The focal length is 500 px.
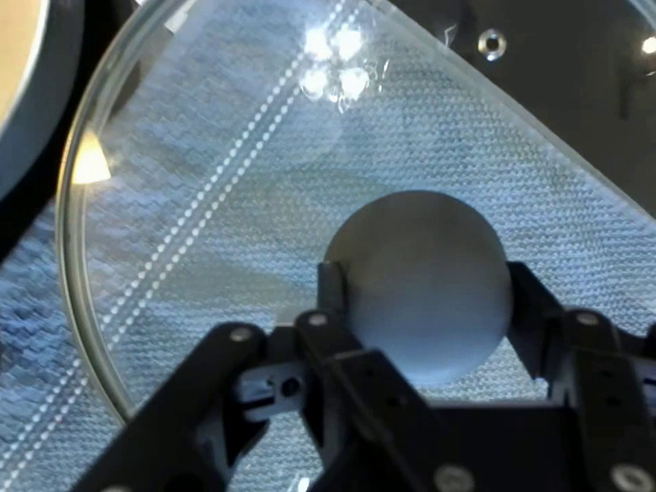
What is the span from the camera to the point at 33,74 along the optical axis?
0.19 meters

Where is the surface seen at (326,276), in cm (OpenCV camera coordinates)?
(-0.1, 0.9, 15.3)

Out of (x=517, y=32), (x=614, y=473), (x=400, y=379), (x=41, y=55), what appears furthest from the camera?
(x=517, y=32)

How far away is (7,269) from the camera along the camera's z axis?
0.821 ft

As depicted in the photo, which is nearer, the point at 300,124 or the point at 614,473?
the point at 614,473

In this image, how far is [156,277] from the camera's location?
25.9cm

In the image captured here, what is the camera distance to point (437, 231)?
0.16 m

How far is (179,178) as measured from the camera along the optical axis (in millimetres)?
259

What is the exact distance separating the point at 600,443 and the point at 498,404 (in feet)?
0.08

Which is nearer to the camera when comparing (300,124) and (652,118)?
(300,124)

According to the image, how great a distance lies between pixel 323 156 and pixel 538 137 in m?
0.12

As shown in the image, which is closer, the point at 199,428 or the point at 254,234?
the point at 199,428

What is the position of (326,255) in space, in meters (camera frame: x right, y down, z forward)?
(0.000, 0.003, 0.169)

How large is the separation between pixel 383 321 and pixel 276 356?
4.5cm

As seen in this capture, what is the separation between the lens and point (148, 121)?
255 mm

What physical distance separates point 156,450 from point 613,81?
1.037 ft

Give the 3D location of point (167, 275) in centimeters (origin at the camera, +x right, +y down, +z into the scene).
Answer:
(-8.3, 1.5, 26.0)

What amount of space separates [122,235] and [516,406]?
8.51 inches

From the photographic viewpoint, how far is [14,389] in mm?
251

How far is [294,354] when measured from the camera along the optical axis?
0.392 ft

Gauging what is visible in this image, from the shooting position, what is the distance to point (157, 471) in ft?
0.26

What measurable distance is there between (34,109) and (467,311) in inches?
7.30

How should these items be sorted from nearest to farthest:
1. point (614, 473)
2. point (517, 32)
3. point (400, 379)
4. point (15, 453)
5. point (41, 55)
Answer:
point (614, 473), point (400, 379), point (41, 55), point (15, 453), point (517, 32)
